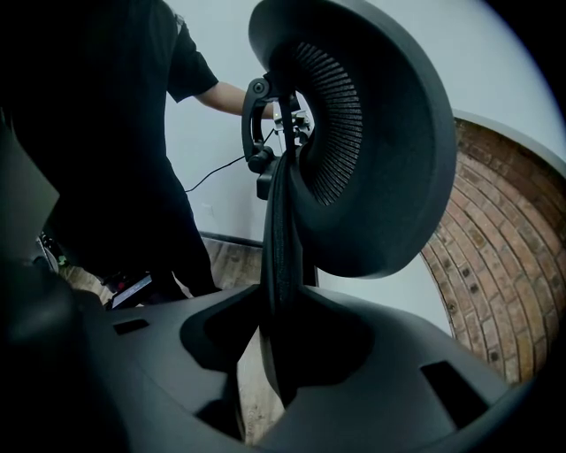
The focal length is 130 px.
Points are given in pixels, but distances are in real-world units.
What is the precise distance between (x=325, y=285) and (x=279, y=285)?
324mm

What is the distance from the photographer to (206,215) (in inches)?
41.46

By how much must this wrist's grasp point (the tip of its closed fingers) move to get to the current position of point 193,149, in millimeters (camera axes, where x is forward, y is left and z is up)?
(612, 557, 521)

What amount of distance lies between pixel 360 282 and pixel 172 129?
1.27 meters

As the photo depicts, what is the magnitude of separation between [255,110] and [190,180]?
85.2cm

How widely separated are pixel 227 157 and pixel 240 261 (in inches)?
33.59

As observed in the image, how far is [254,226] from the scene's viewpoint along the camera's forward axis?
1114 millimetres

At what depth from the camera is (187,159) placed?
0.76 metres

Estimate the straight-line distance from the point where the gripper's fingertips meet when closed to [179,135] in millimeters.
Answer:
1046

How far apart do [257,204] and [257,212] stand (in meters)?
0.07

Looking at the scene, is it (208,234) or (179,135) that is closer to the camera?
(179,135)

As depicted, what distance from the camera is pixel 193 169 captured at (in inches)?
31.67

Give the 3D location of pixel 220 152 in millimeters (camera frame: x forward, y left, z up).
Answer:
(737, 369, 431)

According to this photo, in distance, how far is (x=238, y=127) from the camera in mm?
644

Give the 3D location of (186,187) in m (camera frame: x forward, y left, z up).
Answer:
(0.892, 0.724, 0.270)

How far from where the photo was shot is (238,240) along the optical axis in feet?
4.00

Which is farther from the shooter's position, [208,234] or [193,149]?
[208,234]

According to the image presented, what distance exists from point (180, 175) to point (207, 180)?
23.5 centimetres

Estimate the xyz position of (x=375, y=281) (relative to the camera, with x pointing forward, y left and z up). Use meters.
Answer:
(0.379, -0.325, -0.204)

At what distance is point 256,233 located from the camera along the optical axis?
1167 millimetres

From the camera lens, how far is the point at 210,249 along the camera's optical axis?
1159 mm

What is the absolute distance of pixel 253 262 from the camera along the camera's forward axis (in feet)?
3.83
